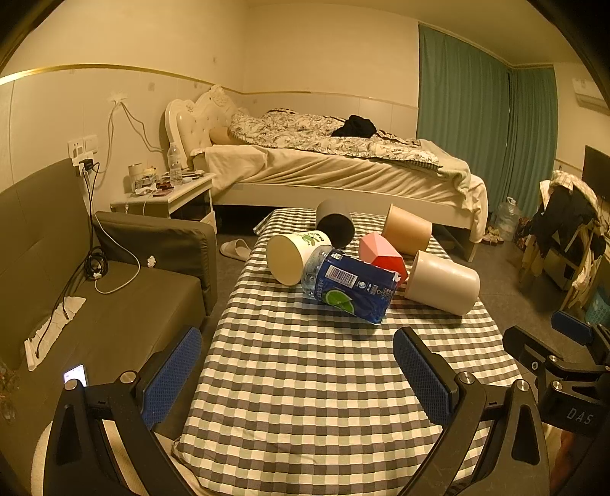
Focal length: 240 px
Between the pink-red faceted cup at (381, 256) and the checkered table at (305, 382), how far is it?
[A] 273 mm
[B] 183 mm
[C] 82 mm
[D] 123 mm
B
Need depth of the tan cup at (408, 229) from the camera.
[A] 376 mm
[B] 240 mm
A
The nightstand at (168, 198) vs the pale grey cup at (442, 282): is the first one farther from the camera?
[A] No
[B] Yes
B
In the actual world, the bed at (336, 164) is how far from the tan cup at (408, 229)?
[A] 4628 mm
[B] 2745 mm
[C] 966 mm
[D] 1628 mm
C
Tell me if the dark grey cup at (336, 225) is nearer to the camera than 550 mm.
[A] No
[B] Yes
B
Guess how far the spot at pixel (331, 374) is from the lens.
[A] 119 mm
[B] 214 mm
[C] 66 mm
B
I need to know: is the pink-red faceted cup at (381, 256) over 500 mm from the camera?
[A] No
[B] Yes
A
